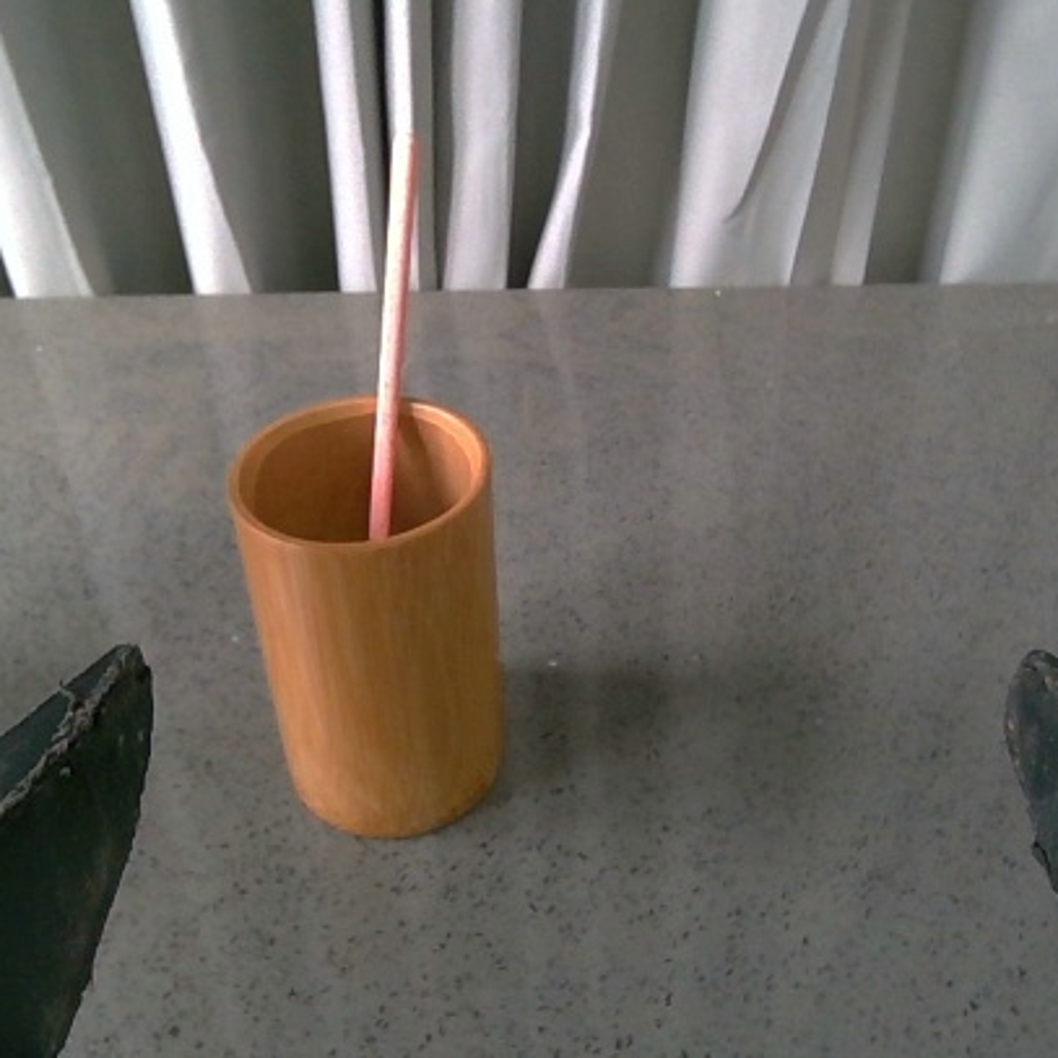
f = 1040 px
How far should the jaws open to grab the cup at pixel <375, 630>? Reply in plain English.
Around 7.4 centimetres across.
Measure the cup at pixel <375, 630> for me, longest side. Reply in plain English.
I'd say 14.8 centimetres.
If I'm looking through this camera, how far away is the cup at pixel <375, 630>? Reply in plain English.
Depth: 30.1 centimetres.
